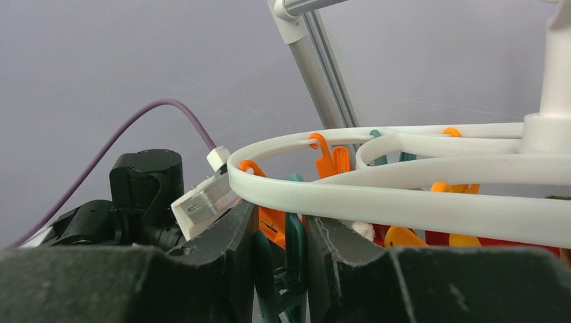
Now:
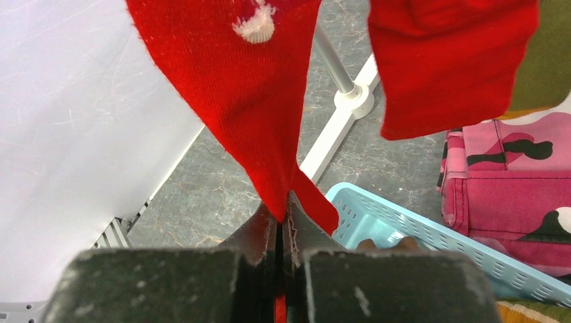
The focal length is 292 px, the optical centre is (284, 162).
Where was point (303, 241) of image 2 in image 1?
on the gripper
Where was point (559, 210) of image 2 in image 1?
out of view
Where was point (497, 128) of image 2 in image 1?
out of view
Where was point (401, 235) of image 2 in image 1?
out of view
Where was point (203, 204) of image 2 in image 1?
out of view
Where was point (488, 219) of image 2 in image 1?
out of view
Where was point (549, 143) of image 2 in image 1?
out of view
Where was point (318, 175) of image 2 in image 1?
out of view
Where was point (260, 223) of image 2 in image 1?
on the gripper
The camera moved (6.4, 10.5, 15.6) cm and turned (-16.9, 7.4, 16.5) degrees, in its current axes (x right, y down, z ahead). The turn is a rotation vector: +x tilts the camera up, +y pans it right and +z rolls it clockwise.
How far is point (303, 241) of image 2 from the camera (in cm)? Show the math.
Match in image 1: it moves with the camera, so can't triangulate
Depth by eye: about 8.2 cm
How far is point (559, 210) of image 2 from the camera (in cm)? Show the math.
Match in image 1: out of view, so can't triangulate
Depth by eye: about 25.1 cm
